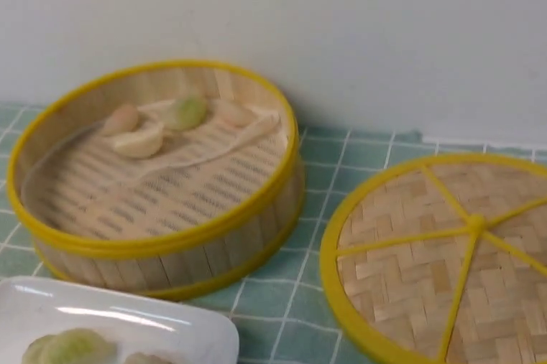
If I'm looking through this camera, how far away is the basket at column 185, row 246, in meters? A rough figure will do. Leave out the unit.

0.52

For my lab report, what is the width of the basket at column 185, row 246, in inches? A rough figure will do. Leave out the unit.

10

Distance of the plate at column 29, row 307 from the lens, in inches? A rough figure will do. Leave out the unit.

22

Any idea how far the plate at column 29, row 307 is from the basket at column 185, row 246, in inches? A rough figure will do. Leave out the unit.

6

